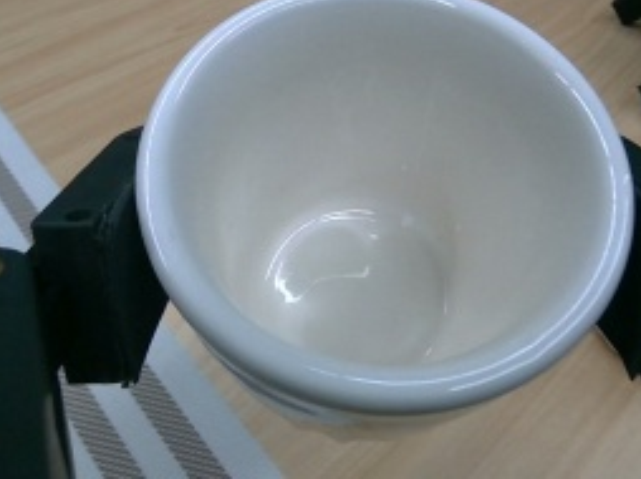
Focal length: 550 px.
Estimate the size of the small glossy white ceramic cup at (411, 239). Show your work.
Real size ≈ 6.9 cm
Edge pixels: (255, 5), (510, 387)
Size in the image = sqrt((510 - 255)^2 + (387 - 5)^2) = 459 px
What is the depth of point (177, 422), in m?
0.210
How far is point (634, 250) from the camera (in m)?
0.083
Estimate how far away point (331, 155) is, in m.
0.115
